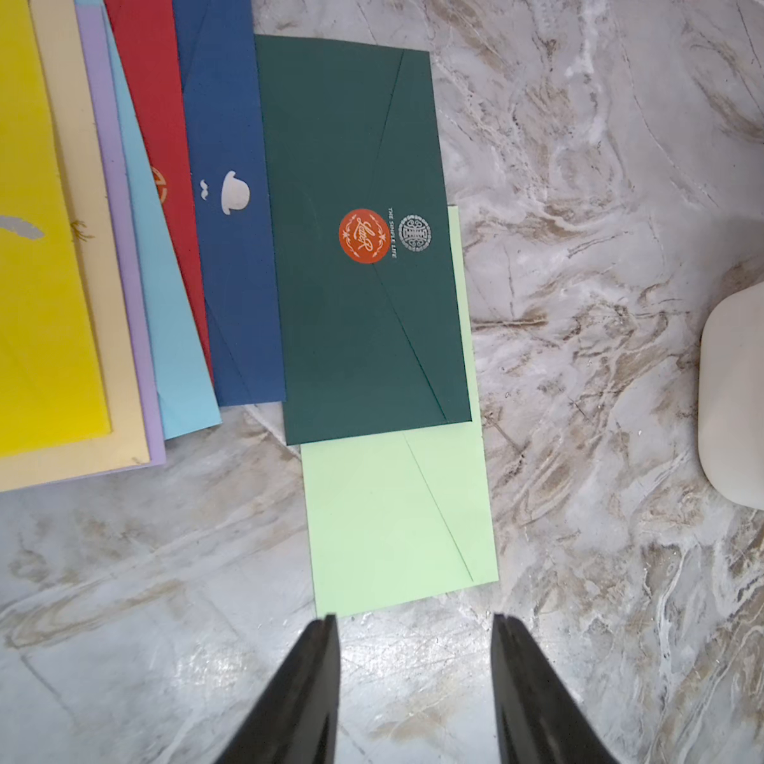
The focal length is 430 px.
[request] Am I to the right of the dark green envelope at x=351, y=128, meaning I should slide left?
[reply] Yep
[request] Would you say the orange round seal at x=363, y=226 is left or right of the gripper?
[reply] Left
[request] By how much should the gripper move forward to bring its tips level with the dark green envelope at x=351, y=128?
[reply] 23.3 cm
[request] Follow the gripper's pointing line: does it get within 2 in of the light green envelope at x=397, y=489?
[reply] Nope
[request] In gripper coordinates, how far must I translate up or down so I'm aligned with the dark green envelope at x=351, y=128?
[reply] Up 10.5 cm
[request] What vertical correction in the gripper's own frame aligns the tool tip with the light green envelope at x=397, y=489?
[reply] Down 7.3 cm
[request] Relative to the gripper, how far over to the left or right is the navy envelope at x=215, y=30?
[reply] Left 11.3 cm
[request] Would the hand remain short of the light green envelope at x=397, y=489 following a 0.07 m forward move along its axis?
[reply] Yep
